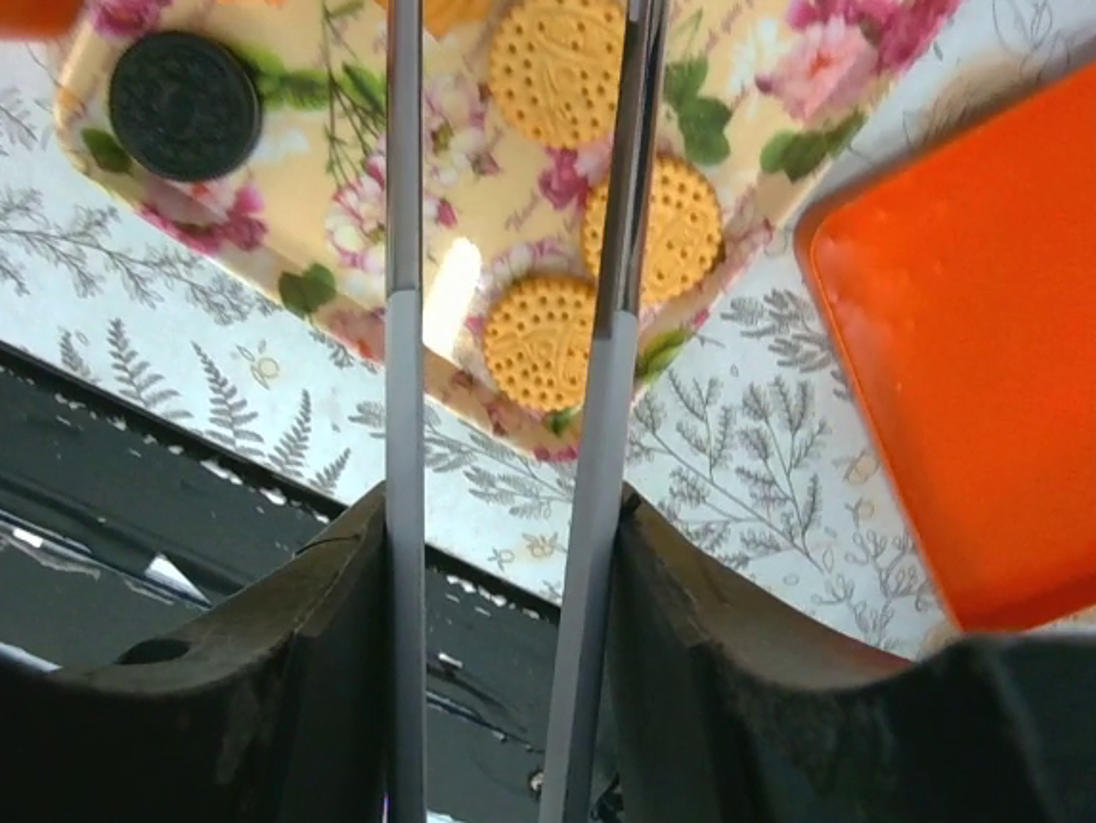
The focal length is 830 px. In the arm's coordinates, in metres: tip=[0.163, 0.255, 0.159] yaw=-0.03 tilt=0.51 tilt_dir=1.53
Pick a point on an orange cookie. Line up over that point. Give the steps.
Orange cookie: pixel (538, 328)
Where the gripper would land: (505, 300)
Gap right in the picture ≈ 0.011 m
Gap up in the picture ≈ -0.010 m
Picture right, in the arm's axes = (cos(yaw), sin(yaw)) = (cos(-0.03), sin(-0.03)) = (1.000, -0.030)
Picture up, in the arm's axes = (-sin(yaw), cos(yaw)) = (0.030, 1.000)
Move = gap right × picture right + gap up × picture up = 0.011 × (1.000, -0.030) + (-0.010) × (0.030, 1.000) = (0.011, -0.010) m
Goal = tip + move = (0.163, 0.255) + (0.011, -0.010) = (0.174, 0.245) m
Distance to move = √(0.011² + (-0.010)²) = 0.015 m
Lined up before moving (within 0.02 m)? 0.015 < 0.02, so yes
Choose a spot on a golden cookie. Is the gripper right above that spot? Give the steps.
Golden cookie: pixel (559, 33)
Where the gripper would land: (505, 300)
Gap right in the picture ≈ 0.017 m
Gap up in the picture ≈ 0.085 m
Picture right, in the arm's axes = (cos(yaw), sin(yaw)) = (cos(-0.03), sin(-0.03)) = (1.000, -0.030)
Picture up, in the arm's axes = (-sin(yaw), cos(yaw)) = (0.030, 1.000)
Move = gap right × picture right + gap up × picture up = 0.017 × (1.000, -0.030) + 0.085 × (0.030, 1.000) = (0.020, 0.084) m
Goal = tip + move = (0.163, 0.255) + (0.020, 0.084) = (0.183, 0.339) m
Distance to move = √(0.020² + 0.084²) = 0.086 m
Lined up (within 0.02 m)? 0.086 ≥ 0.02, so no
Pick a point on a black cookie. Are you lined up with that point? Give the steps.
Black cookie: pixel (182, 98)
Where the gripper would land: (505, 300)
Gap right in the picture ≈ -0.100 m
Gap up in the picture ≈ 0.067 m
Picture right, in the arm's axes = (cos(yaw), sin(yaw)) = (cos(-0.03), sin(-0.03)) = (1.000, -0.030)
Picture up, in the arm's axes = (-sin(yaw), cos(yaw)) = (0.030, 1.000)
Move = gap right × picture right + gap up × picture up = -0.100 × (1.000, -0.030) + 0.067 × (0.030, 1.000) = (-0.098, 0.070) m
Goal = tip + move = (0.163, 0.255) + (-0.098, 0.070) = (0.065, 0.325) m
Distance to move = √((-0.098)² + 0.070²) = 0.120 m
Lined up (within 0.02 m)? 0.120 ≥ 0.02, so no
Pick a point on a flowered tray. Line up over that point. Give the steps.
Flowered tray: pixel (808, 4)
Where the gripper would land: (505, 300)
Gap right in the picture ≈ 0.096 m
Gap up in the picture ≈ 0.093 m
Picture right, in the arm's axes = (cos(yaw), sin(yaw)) = (cos(-0.03), sin(-0.03)) = (1.000, -0.030)
Picture up, in the arm's axes = (-sin(yaw), cos(yaw)) = (0.030, 1.000)
Move = gap right × picture right + gap up × picture up = 0.096 × (1.000, -0.030) + 0.093 × (0.030, 1.000) = (0.099, 0.090) m
Goal = tip + move = (0.163, 0.255) + (0.099, 0.090) = (0.262, 0.345) m
Distance to move = √(0.099² + 0.090²) = 0.134 m
Lined up before moving (within 0.02 m)? 0.134 ≥ 0.02, so no
